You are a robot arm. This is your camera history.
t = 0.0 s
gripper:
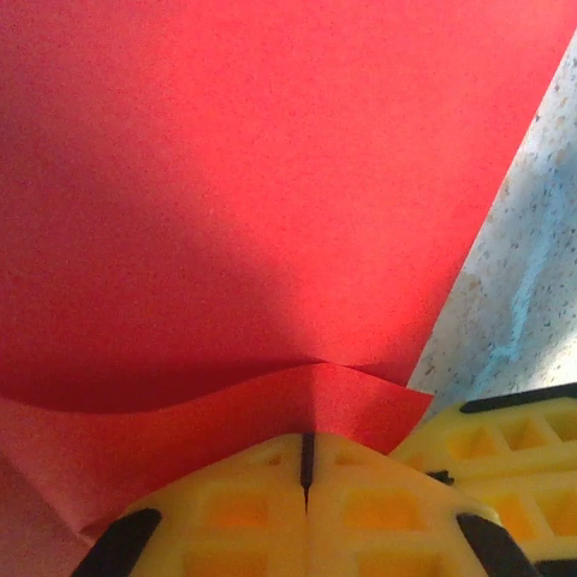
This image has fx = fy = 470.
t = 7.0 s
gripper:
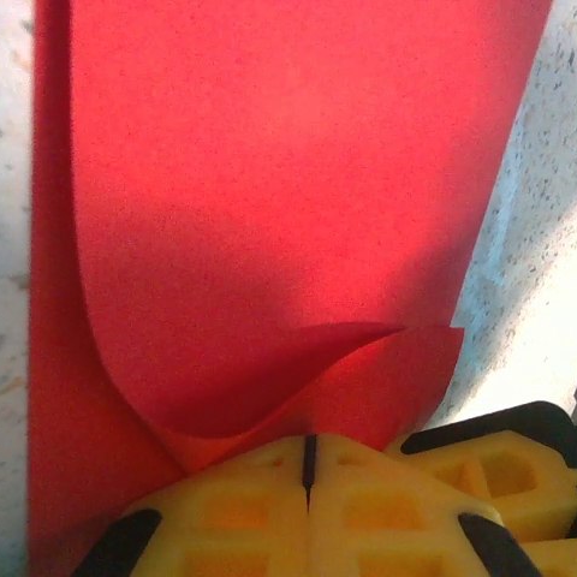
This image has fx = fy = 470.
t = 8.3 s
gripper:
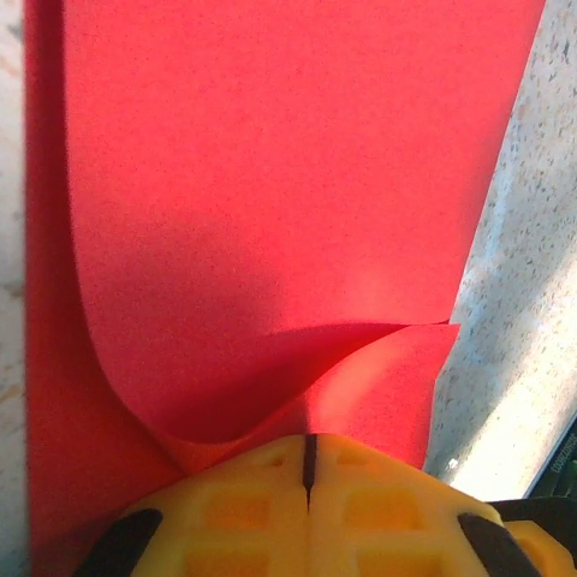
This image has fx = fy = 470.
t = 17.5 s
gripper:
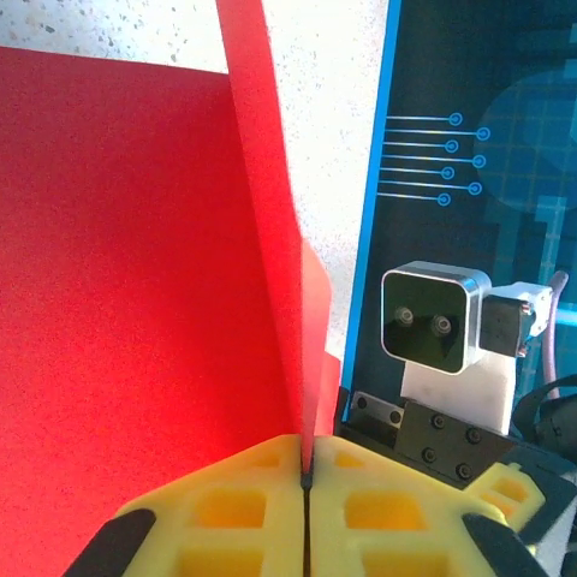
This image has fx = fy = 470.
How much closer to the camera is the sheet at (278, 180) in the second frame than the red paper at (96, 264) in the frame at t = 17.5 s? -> 122 millimeters
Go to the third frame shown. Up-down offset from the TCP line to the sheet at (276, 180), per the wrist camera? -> 56 millimeters up
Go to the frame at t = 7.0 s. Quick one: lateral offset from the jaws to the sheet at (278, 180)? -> 4 millimeters to the left
